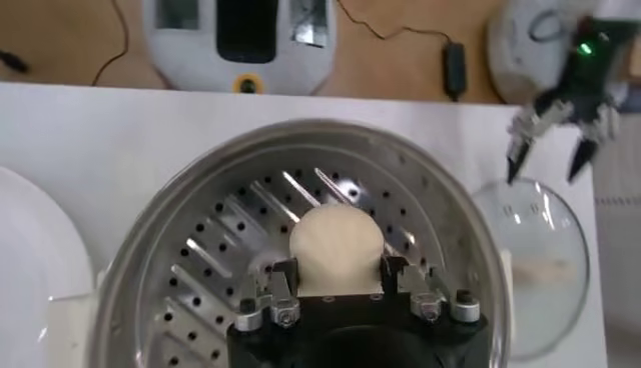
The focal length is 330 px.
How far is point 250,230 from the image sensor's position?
0.927ft

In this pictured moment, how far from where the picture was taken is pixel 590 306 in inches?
22.24

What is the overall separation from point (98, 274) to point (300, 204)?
0.27 meters

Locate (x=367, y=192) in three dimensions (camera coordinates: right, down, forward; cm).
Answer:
(4.2, 0.2, 31.5)

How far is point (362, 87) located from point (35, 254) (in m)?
1.12

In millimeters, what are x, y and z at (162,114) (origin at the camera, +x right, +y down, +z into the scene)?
(-195, -92, 399)

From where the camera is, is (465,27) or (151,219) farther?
(465,27)

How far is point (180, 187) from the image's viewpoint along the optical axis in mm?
211

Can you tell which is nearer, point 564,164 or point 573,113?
point 573,113

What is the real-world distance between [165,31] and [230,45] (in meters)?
0.17

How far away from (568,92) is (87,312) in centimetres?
48.2

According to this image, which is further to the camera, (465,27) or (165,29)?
(465,27)

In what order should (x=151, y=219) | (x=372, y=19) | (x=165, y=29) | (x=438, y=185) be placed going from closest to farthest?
1. (x=151, y=219)
2. (x=438, y=185)
3. (x=165, y=29)
4. (x=372, y=19)

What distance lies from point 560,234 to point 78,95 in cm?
72.1

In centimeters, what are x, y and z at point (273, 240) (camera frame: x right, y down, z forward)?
(-4.3, 4.4, 28.8)

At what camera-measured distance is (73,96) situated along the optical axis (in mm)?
371

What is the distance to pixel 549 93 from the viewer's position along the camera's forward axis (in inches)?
14.61

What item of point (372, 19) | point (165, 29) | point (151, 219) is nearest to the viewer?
point (151, 219)

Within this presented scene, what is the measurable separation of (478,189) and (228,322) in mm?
425

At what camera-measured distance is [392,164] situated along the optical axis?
0.993ft

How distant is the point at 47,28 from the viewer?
96.5 cm

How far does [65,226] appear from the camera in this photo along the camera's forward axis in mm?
351

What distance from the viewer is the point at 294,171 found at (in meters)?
0.29
